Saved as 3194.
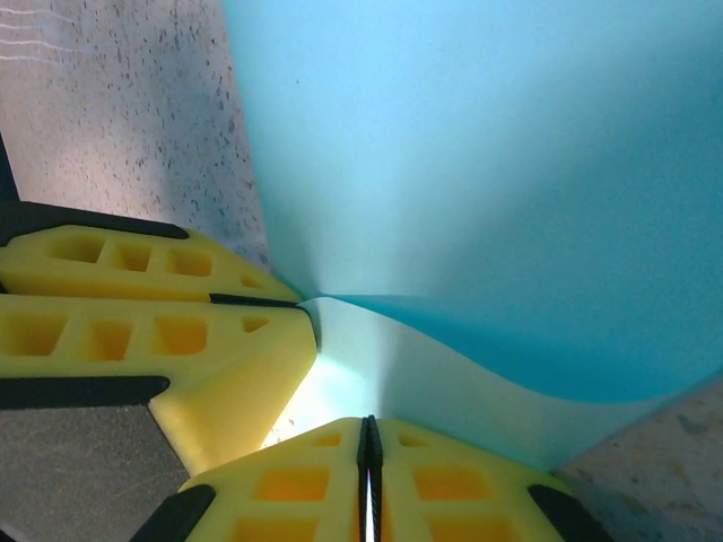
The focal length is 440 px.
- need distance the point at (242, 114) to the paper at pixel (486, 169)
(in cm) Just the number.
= 7
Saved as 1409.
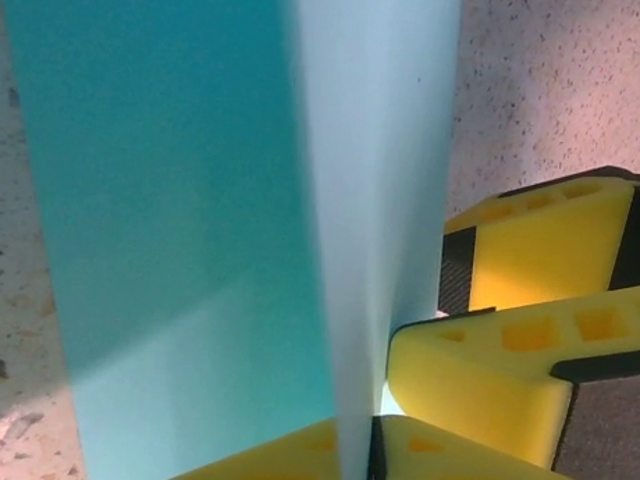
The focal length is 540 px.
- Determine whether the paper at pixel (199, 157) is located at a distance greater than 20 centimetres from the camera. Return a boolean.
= false
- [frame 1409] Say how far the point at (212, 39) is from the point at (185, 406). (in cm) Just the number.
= 6
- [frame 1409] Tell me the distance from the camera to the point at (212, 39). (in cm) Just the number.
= 7
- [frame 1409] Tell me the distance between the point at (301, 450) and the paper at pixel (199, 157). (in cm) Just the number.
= 4
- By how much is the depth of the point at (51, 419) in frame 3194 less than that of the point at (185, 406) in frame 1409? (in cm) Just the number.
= 3
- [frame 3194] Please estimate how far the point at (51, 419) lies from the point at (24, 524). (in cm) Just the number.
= 3
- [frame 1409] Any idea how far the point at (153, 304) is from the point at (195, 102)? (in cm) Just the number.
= 3
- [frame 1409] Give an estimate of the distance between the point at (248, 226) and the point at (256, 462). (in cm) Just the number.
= 3
